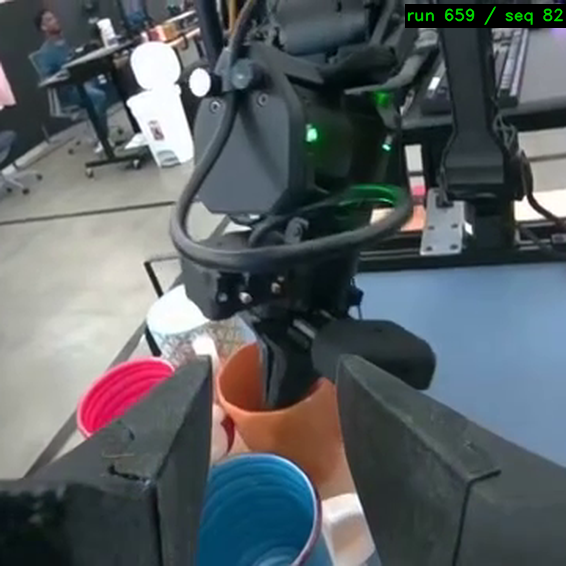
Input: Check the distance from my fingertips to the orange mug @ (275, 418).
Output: around 249 millimeters
